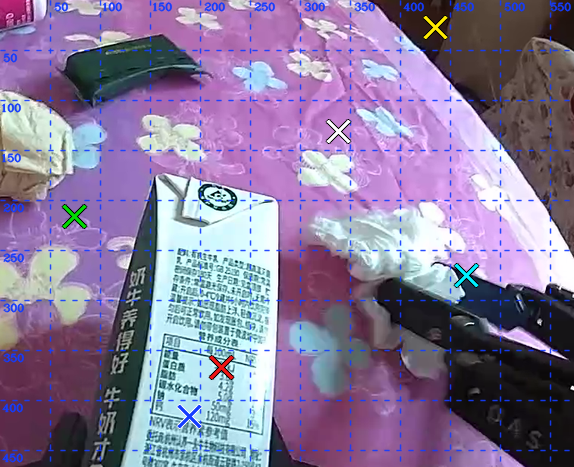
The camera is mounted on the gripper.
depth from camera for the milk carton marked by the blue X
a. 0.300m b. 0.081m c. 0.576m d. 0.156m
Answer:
b.
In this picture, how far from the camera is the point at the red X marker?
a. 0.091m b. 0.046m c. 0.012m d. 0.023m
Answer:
a.
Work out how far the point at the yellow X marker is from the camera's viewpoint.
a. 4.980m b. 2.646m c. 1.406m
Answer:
c.
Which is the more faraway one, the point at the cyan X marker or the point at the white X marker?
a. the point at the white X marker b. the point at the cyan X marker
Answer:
a.
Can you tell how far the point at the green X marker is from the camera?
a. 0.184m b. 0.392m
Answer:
a.
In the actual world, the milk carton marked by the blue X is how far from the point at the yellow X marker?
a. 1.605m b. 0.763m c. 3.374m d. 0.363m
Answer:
a.
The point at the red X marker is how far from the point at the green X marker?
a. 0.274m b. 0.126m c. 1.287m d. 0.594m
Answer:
b.
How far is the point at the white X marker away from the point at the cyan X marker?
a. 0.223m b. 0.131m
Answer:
b.
